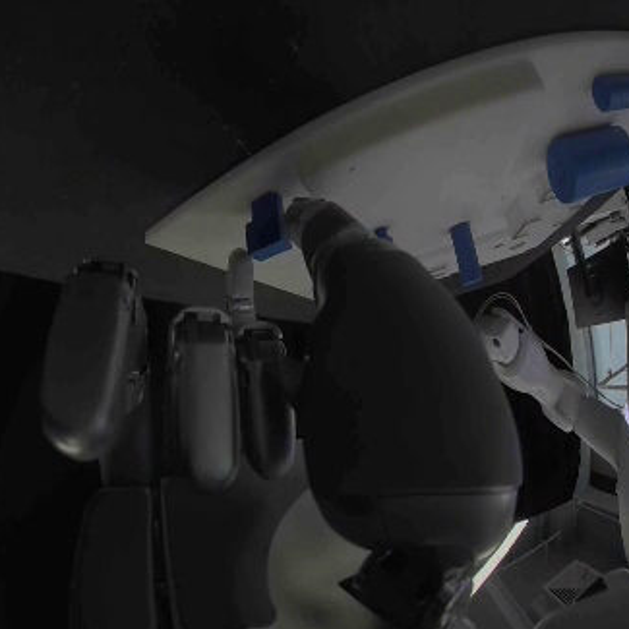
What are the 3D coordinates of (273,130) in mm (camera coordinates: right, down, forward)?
(-17, -66, 103)

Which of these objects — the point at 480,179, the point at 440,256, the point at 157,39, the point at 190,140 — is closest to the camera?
the point at 157,39

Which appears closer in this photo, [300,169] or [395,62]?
[395,62]

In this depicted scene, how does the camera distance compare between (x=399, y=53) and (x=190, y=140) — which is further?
(x=190, y=140)

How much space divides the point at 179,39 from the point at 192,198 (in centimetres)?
8.1

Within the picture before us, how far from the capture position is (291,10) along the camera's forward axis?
0.191ft

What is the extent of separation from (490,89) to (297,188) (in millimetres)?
102

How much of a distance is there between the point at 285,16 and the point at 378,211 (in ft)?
0.33

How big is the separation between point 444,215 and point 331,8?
0.441 feet

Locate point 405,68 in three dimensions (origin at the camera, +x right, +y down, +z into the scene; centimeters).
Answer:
(3.8, -7.8, 8.2)

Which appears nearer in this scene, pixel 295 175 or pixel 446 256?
pixel 295 175

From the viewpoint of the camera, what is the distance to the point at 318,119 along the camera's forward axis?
0.10m

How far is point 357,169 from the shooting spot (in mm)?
106

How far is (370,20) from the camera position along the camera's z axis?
6.4 cm

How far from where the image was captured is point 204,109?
3.32 inches

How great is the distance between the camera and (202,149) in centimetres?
10.4

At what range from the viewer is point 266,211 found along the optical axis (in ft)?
0.43

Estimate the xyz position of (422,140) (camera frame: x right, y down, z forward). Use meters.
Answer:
(0.046, -0.056, 0.092)

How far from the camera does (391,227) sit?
16.8 cm

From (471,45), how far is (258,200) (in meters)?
0.12

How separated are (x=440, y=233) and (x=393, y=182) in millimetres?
94

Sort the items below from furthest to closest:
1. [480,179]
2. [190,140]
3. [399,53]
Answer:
[480,179], [190,140], [399,53]

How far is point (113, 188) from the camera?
106mm
